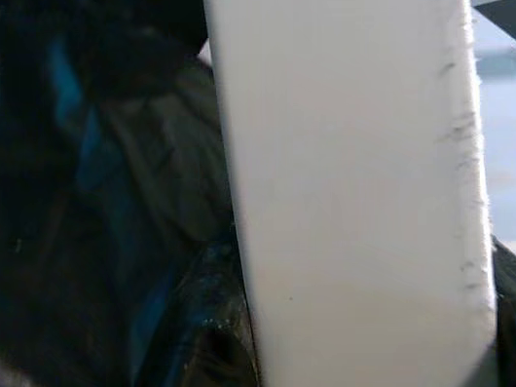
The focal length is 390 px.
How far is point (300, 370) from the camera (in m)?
0.064
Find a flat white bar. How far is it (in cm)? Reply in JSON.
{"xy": [351, 174], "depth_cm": 6.1}
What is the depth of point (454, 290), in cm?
6.0
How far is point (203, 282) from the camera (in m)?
0.070
